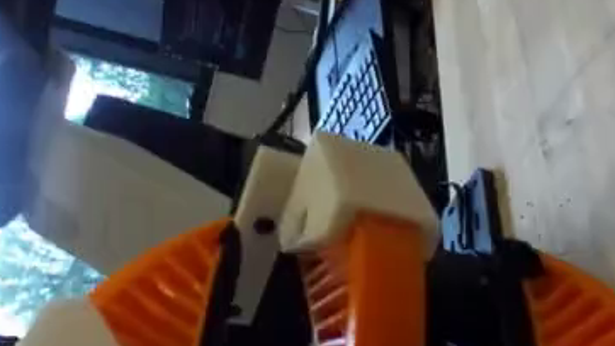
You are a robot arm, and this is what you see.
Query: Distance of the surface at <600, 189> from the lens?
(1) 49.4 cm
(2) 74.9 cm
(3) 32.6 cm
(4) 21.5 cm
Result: 3
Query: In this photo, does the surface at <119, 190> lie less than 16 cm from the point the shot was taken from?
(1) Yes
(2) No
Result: 2
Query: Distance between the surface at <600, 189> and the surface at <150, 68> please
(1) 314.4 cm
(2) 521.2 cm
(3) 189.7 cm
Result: 1
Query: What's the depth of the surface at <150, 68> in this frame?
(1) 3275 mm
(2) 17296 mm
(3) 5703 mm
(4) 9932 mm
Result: 1
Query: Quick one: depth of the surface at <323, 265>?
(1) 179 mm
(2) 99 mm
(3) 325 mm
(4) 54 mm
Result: 1
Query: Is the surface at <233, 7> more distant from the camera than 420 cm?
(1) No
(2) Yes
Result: 1
